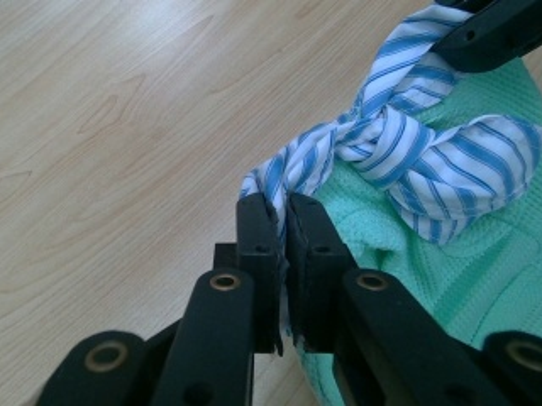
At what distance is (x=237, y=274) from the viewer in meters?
0.073

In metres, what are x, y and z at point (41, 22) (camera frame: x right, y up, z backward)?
(-0.179, 0.141, -0.269)

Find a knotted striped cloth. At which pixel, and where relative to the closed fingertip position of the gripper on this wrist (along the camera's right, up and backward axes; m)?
(393, 156), offset (0.034, 0.020, 0.010)

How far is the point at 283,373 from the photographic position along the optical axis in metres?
0.172

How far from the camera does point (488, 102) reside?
12.4 centimetres

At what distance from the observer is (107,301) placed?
184 mm

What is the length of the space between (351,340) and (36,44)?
30.6 centimetres

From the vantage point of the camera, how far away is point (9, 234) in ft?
0.650

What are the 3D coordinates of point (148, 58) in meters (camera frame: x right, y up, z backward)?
(-0.088, 0.103, -0.254)

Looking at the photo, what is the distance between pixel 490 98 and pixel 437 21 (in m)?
0.033

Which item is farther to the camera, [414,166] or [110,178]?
[110,178]

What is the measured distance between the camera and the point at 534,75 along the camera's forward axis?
0.247 metres

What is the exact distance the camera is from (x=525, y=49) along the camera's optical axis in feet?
0.348

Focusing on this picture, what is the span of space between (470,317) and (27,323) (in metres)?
0.213

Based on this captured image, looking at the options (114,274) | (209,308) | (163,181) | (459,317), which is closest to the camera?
(209,308)

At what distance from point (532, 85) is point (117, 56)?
0.242m

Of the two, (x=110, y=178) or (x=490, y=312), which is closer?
(x=490, y=312)

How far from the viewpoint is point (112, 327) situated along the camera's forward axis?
0.179 m
